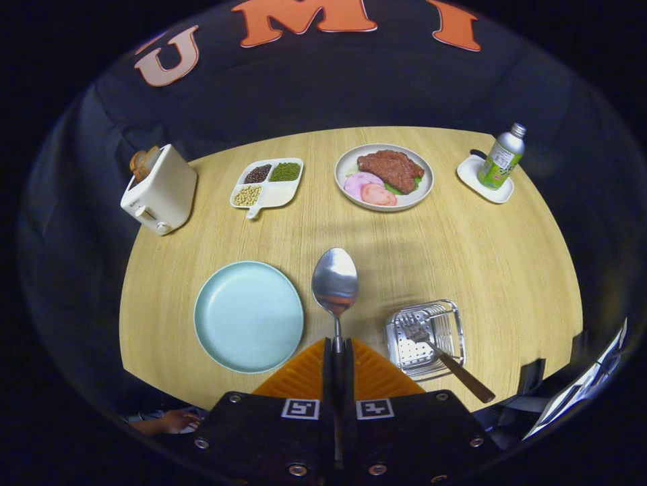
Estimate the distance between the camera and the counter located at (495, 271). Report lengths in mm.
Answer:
297
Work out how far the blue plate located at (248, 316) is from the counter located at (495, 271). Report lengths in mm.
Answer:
438
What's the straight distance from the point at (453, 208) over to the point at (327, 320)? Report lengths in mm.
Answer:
335
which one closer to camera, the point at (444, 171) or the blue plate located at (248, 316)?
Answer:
blue plate located at (248, 316)
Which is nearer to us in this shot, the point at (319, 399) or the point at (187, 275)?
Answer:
point at (319, 399)
